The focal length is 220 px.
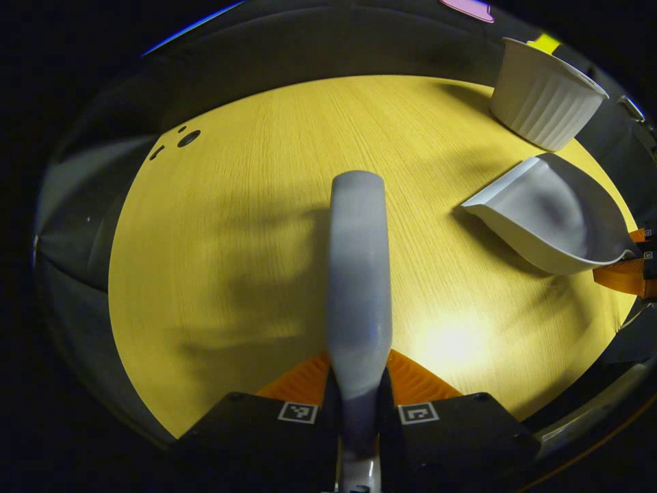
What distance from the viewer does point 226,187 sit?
0.800 feet

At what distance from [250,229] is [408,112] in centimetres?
30.4

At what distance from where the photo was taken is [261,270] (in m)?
0.196

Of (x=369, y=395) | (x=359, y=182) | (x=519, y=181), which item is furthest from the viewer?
(x=519, y=181)

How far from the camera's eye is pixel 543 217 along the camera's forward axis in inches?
6.51

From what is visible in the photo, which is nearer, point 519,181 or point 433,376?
point 433,376

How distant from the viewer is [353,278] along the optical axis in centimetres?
11.2

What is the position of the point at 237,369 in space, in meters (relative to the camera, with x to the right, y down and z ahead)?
(-0.090, 0.127, 0.162)

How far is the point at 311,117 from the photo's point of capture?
28.3 cm

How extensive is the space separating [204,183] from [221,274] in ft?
0.496

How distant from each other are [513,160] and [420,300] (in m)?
0.286

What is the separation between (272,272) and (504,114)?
18.87 inches

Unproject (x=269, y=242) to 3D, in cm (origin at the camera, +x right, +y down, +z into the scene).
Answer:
(-5.8, -0.4, 20.7)

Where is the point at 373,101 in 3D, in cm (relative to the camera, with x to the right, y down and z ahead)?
(6.4, -28.0, 29.0)

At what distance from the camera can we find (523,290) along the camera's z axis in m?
0.153

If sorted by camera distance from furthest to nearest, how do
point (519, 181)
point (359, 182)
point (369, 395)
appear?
1. point (519, 181)
2. point (359, 182)
3. point (369, 395)

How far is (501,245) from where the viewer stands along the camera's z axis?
0.175m

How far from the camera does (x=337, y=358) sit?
0.100 m

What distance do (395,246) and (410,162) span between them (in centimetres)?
12.3

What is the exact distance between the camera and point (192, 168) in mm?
274

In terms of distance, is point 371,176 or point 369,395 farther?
point 371,176

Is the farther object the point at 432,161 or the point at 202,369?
the point at 432,161

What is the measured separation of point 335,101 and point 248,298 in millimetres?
359
